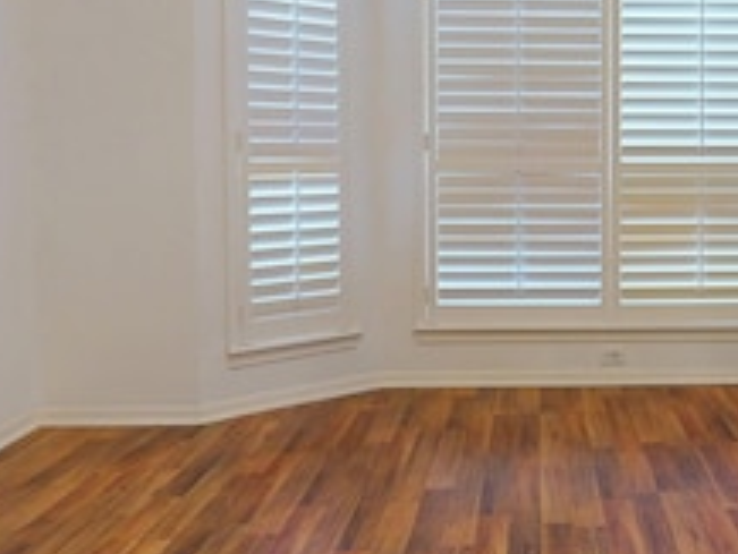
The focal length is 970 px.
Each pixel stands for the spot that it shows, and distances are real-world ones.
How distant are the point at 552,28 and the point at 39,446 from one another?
2806 millimetres

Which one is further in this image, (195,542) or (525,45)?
(525,45)

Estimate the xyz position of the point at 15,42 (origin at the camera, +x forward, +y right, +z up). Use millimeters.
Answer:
(4180, -1336, 945)

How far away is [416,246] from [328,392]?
802 millimetres

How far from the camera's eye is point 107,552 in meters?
3.06

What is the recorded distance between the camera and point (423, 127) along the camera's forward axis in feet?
15.6

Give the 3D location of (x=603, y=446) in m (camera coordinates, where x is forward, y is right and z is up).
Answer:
(3.72, 0.92, -0.66)

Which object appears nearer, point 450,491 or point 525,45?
point 450,491

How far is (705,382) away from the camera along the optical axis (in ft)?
15.1

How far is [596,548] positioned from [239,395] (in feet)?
6.75

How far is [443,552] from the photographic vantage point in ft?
9.35

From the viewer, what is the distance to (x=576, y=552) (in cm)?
276

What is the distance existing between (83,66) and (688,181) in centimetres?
272

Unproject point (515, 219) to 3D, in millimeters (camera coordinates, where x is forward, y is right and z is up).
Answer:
(4731, 733, 285)

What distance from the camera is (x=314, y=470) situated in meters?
3.67

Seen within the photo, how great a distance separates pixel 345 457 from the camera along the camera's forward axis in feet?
12.5

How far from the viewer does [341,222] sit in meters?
4.68

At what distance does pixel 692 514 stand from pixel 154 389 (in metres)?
2.32

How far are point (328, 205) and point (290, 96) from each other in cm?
53

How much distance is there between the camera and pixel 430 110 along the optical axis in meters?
4.75

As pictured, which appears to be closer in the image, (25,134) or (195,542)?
(195,542)
